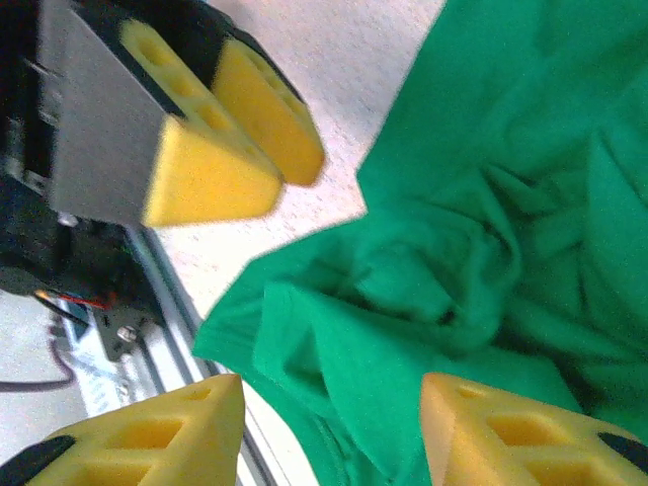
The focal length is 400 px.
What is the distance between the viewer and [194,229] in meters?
0.396

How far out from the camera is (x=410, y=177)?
0.950ft

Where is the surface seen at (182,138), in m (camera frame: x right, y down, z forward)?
(-0.036, -0.027, 0.099)

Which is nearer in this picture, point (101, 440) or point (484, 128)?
point (101, 440)

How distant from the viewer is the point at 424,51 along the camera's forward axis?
33.8 centimetres

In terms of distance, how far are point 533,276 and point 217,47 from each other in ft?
0.665

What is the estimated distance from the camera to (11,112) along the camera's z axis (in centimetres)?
11.7

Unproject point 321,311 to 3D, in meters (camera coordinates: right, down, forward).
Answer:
(-0.002, 0.034, 0.209)

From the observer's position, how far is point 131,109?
99 millimetres

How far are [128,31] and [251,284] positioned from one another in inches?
9.25

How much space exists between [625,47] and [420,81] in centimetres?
13.7

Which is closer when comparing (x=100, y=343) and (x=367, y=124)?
(x=367, y=124)

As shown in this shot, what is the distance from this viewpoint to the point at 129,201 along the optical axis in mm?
111

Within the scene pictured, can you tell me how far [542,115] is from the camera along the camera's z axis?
9.64 inches

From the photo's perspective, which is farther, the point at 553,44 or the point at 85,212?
the point at 553,44

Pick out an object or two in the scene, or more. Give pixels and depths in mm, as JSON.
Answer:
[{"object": "t-shirt", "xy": [456, 233], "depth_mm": 230}]

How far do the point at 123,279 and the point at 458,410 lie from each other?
0.403m

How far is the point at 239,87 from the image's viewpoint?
0.157 m
